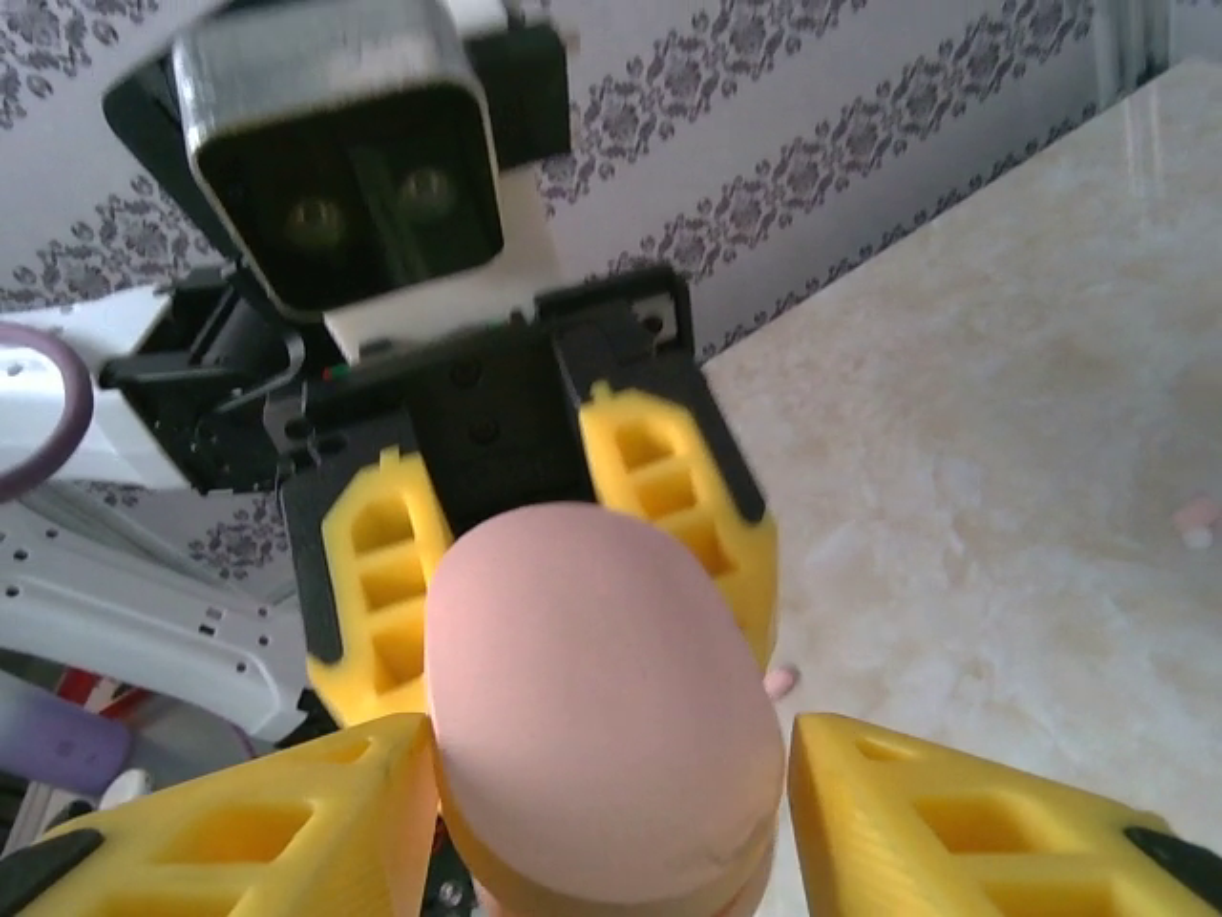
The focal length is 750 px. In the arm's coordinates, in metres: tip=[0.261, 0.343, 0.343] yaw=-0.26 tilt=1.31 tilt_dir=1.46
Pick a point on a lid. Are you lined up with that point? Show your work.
Lid: at (594, 690)
Going straight down, the gripper lands at: (616, 750)
Error right in the image ≈ 0.004 m
Error up in the image ≈ 0.001 m
Image right, in the arm's axes = (cos(yaw), sin(yaw)) = (cos(-0.26), sin(-0.26)) = (0.966, -0.257)
Image up, in the arm's axes = (-sin(yaw), cos(yaw)) = (0.257, 0.966)
Move = error right · image right + error up · image up = 0.004 · (0.966, -0.257) + 0.001 · (0.257, 0.966) = (0.004, 0.000) m
Target = tip + move = (0.261, 0.343) + (0.004, 0.000) = (0.265, 0.343) m
Length of the move = √(0.004² + 0.000²) = 0.004 m
Lined up (within 0.02 m)? 0.004 < 0.02, so yes
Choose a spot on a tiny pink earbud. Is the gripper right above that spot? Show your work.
Tiny pink earbud: at (781, 677)
Going straight down, the gripper lands at: (616, 750)
Error right in the image ≈ -0.059 m (as if seen from straight overhead; perspective puts the point's pixel right of the landing spot)
Error up in the image ≈ 0.198 m
Image right, in the arm's axes = (cos(yaw), sin(yaw)) = (cos(-0.26), sin(-0.26)) = (0.966, -0.257)
Image up, in the arm's axes = (-sin(yaw), cos(yaw)) = (0.257, 0.966)
Move = error right · image right + error up · image up = -0.059 · (0.966, -0.257) + 0.198 · (0.257, 0.966) = (-0.006, 0.206) m
Target = tip + move = (0.261, 0.343) + (-0.006, 0.206) = (0.255, 0.549) m
Length of the move = √((-0.006)² + 0.206²) = 0.206 m
Lined up (within 0.02 m)? 0.206 ≥ 0.02, so no
